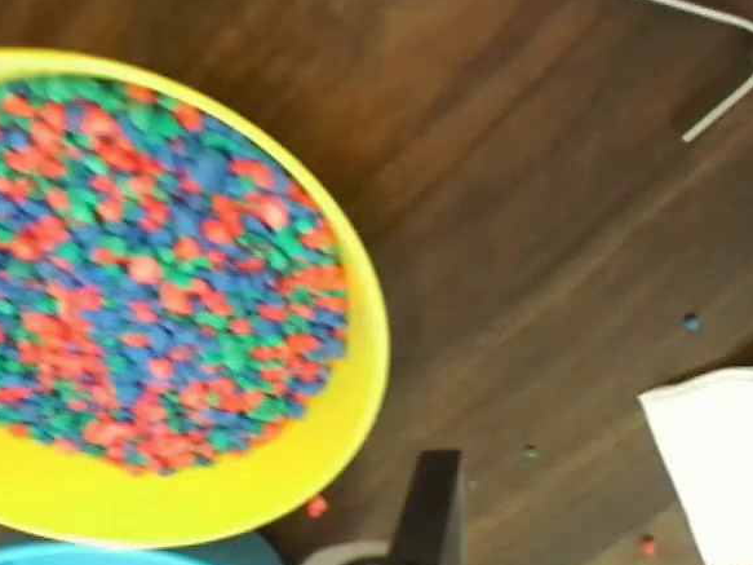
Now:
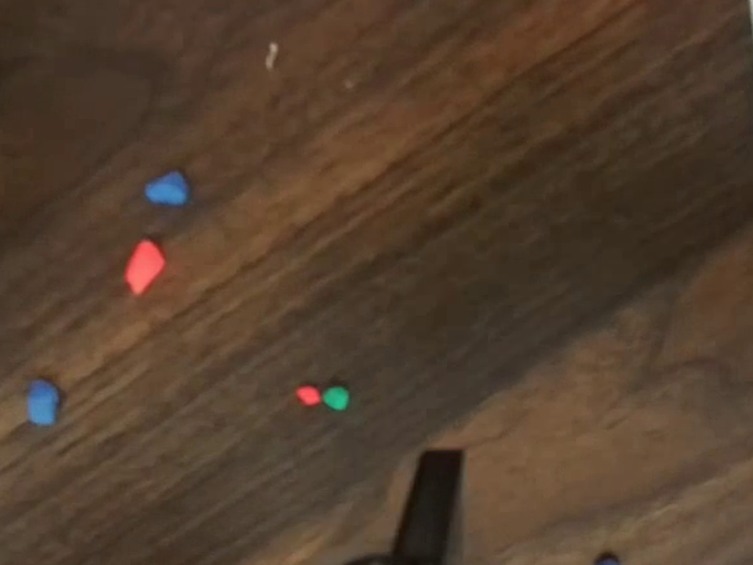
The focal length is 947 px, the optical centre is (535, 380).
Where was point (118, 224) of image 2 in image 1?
hidden
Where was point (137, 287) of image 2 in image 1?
hidden
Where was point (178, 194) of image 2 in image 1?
hidden
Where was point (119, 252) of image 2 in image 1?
hidden
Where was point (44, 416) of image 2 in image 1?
out of view
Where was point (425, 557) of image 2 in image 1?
on the gripper
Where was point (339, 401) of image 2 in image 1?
out of view
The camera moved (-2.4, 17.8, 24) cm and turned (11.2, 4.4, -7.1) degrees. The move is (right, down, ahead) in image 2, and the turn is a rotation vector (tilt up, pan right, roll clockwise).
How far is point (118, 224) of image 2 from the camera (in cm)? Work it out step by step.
Same point in image 1: hidden, so can't triangulate
Estimated depth ≈ 17.3 cm
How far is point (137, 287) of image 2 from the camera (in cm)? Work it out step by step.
Same point in image 1: hidden, so can't triangulate
Estimated depth ≈ 17.5 cm
